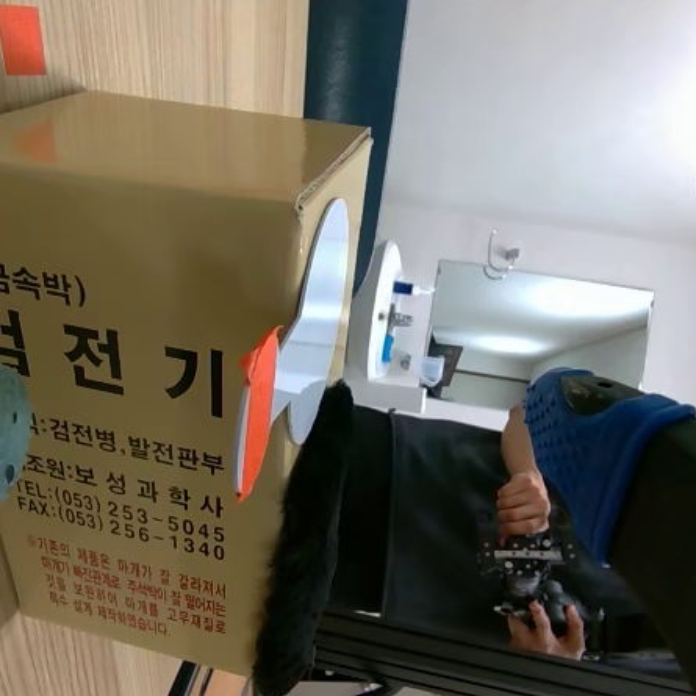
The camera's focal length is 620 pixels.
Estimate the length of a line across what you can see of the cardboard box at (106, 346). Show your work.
Physical span ≈ 19.4 cm
Opposite edges: (69, 625), (140, 99)
Span in the image = √((140 − 69)² + (625 − 99)²) = 531 px
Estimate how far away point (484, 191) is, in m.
2.330
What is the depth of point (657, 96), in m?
1.533
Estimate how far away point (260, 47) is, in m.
0.405
